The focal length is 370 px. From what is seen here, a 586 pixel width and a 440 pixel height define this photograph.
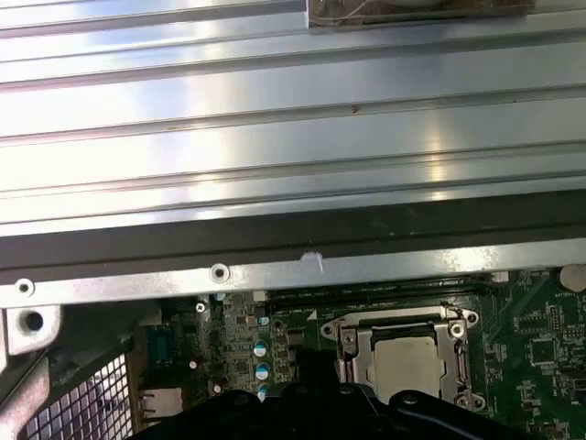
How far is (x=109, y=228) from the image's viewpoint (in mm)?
89

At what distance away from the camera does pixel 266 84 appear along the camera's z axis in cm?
26.4

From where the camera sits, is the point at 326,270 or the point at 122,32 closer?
the point at 326,270

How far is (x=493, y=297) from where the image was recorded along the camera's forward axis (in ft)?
0.771

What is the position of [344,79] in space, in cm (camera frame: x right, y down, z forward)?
(3.9, -10.5, 26.4)

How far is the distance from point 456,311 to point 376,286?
53mm

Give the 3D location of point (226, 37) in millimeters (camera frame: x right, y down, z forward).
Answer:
(-47, -136, 263)

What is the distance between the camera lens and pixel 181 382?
0.216 meters

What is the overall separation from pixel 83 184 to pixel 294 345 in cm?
19.6

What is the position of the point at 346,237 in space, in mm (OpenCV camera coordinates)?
(13, 3, 88)

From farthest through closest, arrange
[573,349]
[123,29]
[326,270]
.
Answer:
1. [123,29]
2. [573,349]
3. [326,270]

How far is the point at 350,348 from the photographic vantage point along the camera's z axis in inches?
9.17

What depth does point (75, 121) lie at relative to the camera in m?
0.266

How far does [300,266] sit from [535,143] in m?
0.261

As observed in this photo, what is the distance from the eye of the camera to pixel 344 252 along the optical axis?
3.49 inches

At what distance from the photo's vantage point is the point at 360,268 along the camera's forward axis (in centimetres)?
8.9

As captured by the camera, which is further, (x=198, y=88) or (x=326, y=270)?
(x=198, y=88)

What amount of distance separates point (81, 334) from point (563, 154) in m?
0.322

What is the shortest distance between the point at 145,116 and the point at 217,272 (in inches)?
8.58

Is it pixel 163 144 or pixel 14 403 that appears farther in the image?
pixel 163 144

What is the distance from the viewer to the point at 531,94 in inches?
10.31

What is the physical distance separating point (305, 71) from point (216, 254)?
21.3 centimetres

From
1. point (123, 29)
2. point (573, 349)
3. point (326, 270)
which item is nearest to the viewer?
point (326, 270)
